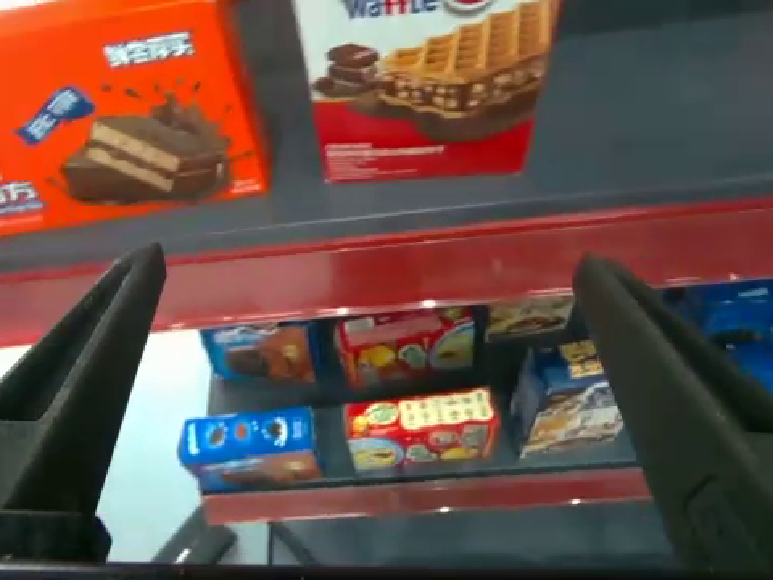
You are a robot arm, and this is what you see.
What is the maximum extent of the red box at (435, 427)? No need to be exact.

It comes to about 14cm.

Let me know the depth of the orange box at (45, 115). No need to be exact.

21cm.

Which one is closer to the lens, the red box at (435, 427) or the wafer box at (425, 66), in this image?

The wafer box.

